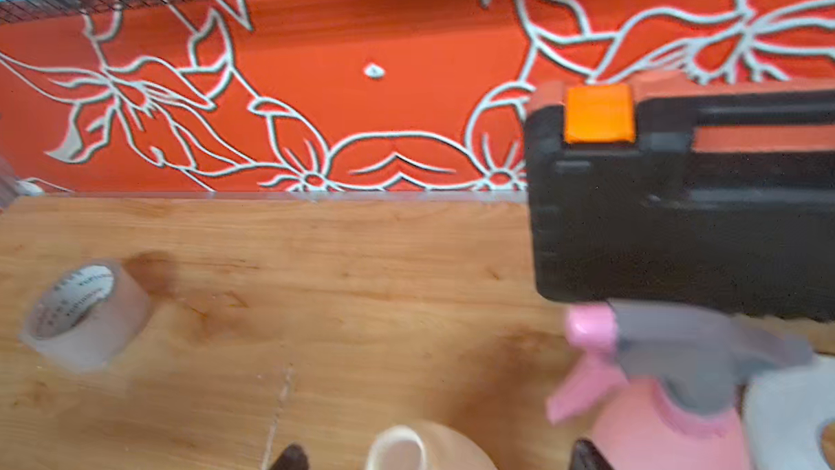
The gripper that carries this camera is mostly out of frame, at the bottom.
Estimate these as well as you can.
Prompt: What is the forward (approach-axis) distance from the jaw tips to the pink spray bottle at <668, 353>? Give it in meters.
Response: 0.063

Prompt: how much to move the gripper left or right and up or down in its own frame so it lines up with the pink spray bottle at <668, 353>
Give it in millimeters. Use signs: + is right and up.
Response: [80, -30]

